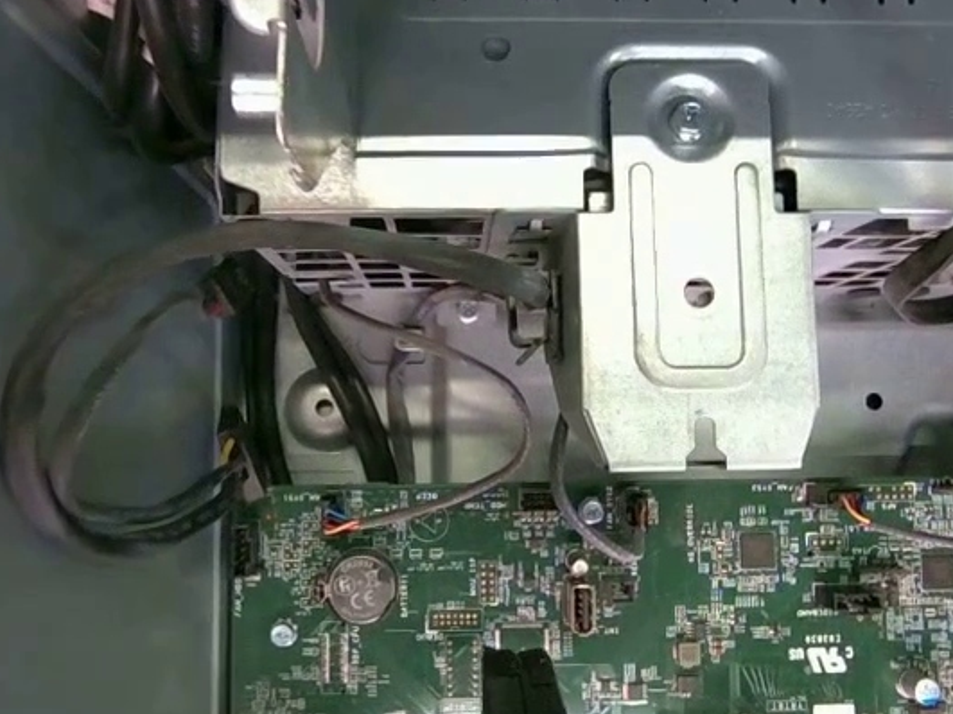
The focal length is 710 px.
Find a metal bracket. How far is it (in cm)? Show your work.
Pixel: (690, 363)
Opposite edges: (564, 262), (808, 257)
Apparent span = sqrt((808 - 564)^2 + (262 - 257)^2) = 244 px
Actual span: about 4.9 cm
Distance from the camera = focal length * actual span / apparent span = 710 * 4.9 / 244 = 14.3 cm
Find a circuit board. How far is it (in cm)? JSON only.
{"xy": [794, 632], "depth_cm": 21.9}
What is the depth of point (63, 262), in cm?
13.0
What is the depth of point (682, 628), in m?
0.22
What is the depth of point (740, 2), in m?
0.15
